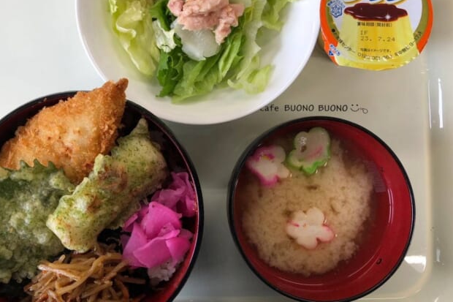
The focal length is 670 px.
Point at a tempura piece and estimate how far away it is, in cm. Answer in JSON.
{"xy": [109, 190], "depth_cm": 37.2}
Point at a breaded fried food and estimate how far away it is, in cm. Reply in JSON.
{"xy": [70, 132], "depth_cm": 39.3}
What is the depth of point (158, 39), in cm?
46.8
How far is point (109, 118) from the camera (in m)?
0.390
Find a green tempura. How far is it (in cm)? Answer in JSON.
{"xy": [2, 223], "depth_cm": 37.5}
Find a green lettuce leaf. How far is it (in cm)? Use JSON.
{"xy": [134, 6], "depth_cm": 46.7}
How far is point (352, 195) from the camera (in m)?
0.440
